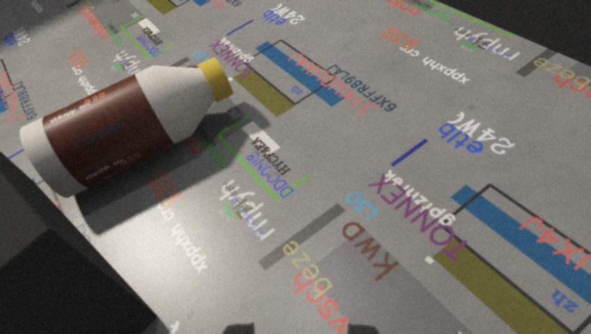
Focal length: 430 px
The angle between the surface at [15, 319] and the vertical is 0 deg.
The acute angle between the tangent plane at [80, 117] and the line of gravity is 71 deg.
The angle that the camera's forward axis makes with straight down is 40 deg.
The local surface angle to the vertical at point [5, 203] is 90 deg.
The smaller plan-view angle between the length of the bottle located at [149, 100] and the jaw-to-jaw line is 29 deg.
